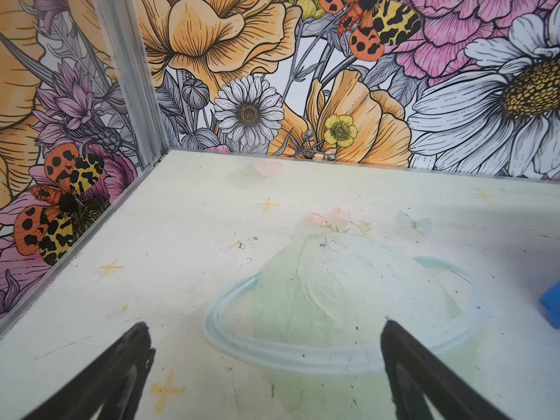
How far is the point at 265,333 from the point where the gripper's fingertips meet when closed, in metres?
0.126

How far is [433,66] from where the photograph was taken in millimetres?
357

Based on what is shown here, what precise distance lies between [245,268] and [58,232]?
0.260 m

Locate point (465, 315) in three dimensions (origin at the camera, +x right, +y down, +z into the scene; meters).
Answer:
(0.173, 0.092, 0.233)

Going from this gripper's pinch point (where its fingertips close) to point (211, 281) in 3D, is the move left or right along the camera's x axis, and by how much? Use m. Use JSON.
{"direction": "left", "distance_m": 0.066}

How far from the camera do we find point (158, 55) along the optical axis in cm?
38.0

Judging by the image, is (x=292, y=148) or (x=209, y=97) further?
(x=292, y=148)

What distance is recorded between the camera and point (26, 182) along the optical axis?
0.250 m

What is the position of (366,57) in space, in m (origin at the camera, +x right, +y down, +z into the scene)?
(0.130, -0.216, 0.358)

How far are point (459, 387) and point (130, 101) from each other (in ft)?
1.644

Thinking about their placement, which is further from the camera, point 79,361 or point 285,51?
point 285,51

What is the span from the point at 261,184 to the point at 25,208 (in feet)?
0.945

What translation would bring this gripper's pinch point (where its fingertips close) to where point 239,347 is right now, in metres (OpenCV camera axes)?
(-0.029, 0.060, 0.105)

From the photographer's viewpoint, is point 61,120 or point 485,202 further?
point 485,202

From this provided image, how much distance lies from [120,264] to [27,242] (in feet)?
0.402

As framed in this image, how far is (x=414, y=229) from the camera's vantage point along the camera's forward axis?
1.033ft

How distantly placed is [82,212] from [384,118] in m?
0.497

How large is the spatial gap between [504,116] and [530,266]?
0.786ft

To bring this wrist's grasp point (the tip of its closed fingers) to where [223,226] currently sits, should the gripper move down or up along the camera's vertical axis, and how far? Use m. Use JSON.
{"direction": "up", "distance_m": 0.029}

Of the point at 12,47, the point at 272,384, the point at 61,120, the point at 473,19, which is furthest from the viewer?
the point at 473,19

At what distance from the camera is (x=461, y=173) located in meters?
0.458

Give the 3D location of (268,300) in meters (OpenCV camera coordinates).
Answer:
(-0.012, 0.082, 0.232)

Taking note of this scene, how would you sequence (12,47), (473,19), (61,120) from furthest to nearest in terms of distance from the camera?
(473,19) > (61,120) > (12,47)

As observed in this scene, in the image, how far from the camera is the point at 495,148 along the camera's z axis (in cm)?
42.4

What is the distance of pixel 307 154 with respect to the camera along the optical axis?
46.5 cm

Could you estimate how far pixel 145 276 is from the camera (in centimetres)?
24.2

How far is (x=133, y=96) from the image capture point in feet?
1.286
